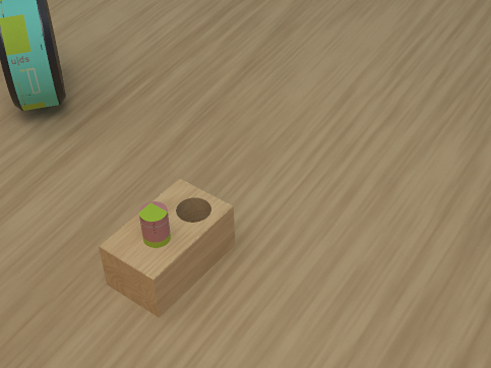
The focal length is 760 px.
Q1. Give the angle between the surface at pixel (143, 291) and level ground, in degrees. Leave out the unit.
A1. 90

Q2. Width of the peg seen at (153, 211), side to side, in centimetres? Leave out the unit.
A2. 1.5

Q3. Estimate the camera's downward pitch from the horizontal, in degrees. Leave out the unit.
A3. 42

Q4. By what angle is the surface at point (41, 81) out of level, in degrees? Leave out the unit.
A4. 87

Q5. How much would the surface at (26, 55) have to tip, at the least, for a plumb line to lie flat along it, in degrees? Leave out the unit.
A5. 23

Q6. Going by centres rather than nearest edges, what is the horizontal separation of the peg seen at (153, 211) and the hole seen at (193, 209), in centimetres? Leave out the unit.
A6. 2.8

